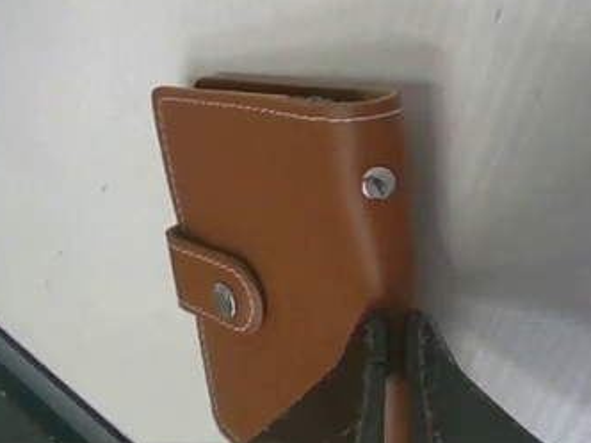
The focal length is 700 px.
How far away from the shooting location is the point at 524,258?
0.470ft

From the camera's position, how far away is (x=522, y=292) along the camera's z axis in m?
0.146

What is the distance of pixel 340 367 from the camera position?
0.108 meters

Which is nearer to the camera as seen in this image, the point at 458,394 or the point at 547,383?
the point at 458,394

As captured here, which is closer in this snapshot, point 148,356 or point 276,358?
point 276,358

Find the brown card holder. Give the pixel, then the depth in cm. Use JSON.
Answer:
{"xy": [280, 255], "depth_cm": 16.4}

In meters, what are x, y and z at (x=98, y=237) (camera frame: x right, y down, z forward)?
(-0.065, 0.005, 0.249)

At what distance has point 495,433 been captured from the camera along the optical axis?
8.2 centimetres

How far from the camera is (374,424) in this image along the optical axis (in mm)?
91

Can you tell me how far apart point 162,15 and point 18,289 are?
0.152 m

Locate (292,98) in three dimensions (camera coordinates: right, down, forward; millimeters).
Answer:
(0, -26, 148)

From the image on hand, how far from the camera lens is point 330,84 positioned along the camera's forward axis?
164mm

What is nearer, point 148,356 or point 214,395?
point 214,395

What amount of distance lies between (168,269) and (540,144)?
132mm

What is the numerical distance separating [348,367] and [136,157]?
13.3cm

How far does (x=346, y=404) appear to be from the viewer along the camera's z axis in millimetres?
95

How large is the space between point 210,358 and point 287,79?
82 mm

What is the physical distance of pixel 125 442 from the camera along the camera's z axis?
285 mm
